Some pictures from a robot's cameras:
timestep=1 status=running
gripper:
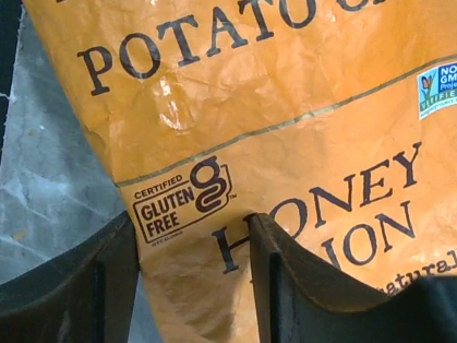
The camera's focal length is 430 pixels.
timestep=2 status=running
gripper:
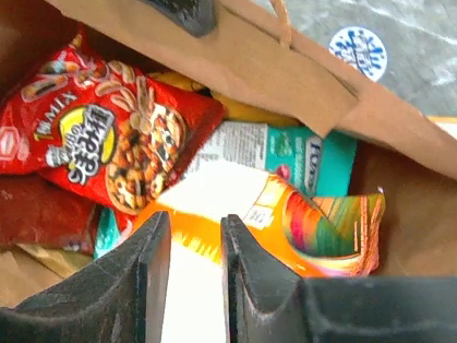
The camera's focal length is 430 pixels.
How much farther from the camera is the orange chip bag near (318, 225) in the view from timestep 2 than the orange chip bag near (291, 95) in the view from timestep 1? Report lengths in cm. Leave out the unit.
8.6
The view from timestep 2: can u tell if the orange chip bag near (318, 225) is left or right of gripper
right
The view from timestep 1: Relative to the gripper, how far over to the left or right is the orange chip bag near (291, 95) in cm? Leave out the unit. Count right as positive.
+2.8
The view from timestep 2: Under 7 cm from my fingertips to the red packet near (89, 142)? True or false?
false
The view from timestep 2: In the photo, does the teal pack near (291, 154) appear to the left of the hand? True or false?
false
